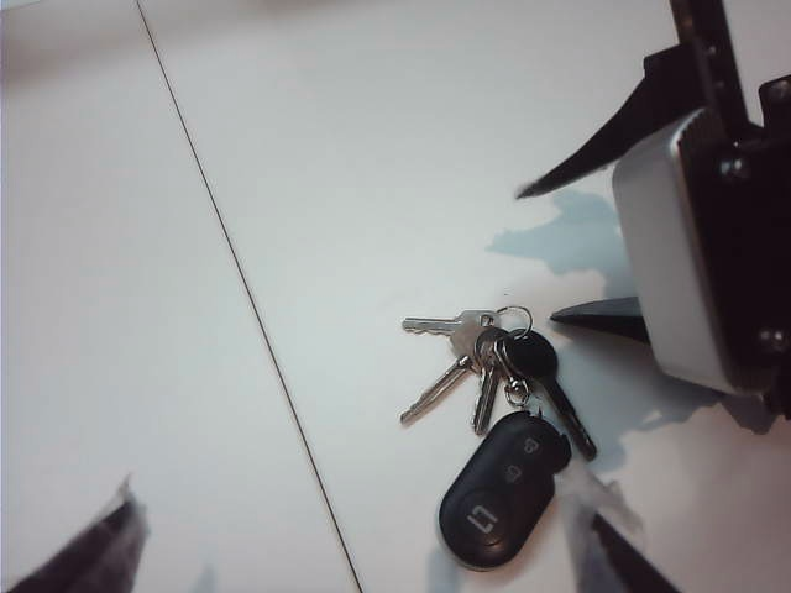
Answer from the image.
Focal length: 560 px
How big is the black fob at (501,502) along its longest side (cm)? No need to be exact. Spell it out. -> seven centimetres
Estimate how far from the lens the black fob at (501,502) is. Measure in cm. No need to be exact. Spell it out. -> twenty-two centimetres
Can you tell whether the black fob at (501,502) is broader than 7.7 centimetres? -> no
